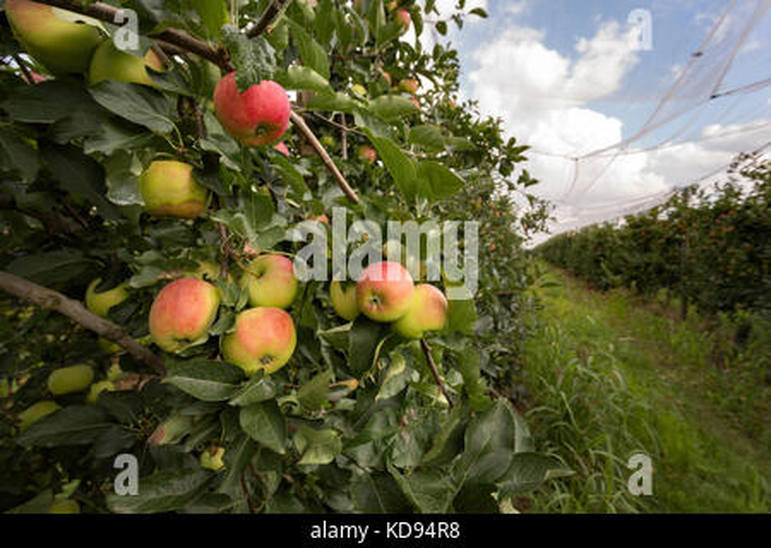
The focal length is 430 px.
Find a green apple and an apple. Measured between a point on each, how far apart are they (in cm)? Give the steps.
Green apple: pixel (122, 65), depth ≈ 38.6 cm
Apple: pixel (252, 110), depth ≈ 39.4 cm
Difference in the image plane ≈ 11.9 cm
Depth difference = 39.4 - 38.6 = 0.8 cm
Total distance = sqrt(difference in the image plane^2 + depth difference^2) = sqrt(11.9^2 + 0.8^2) = 11.9 cm
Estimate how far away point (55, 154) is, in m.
0.443
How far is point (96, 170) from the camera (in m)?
0.458
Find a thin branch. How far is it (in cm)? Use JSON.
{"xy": [324, 156], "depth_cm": 46.3}
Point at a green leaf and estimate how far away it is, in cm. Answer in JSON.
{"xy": [161, 492], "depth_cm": 45.9}
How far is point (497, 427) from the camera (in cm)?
44.5
